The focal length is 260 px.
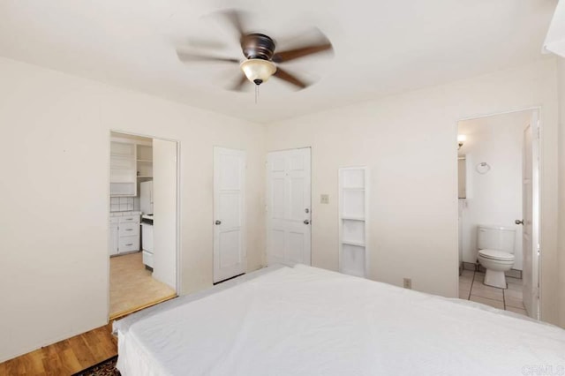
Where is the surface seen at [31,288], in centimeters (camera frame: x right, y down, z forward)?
(-216, 86, 220)

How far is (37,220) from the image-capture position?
87.6 inches

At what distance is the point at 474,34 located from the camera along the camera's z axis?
182 cm

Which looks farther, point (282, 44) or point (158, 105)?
point (158, 105)

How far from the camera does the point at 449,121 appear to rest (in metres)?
2.60

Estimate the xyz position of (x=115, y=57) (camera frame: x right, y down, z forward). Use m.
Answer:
(-1.38, -1.08, 2.11)

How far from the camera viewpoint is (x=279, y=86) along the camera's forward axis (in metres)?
2.71

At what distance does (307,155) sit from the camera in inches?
147

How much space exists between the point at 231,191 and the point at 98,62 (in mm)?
2162

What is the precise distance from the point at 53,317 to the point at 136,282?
131 cm

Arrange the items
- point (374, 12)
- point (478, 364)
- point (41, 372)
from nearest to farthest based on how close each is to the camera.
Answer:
point (478, 364) < point (374, 12) < point (41, 372)

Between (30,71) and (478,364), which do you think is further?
(30,71)

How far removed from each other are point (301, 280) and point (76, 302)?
85.3 inches

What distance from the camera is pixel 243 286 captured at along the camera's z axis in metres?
1.87

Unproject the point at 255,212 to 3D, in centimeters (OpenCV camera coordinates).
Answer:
(-44, 40, 416)

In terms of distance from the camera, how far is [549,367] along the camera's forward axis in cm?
105

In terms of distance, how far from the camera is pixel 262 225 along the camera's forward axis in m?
4.28

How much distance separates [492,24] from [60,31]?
2.93 meters

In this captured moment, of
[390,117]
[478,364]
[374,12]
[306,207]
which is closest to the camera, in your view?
[478,364]

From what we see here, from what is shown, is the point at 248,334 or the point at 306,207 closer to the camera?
the point at 248,334

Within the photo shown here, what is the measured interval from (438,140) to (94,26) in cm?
309

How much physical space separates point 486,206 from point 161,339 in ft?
14.6

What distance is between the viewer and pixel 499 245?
3.57 metres
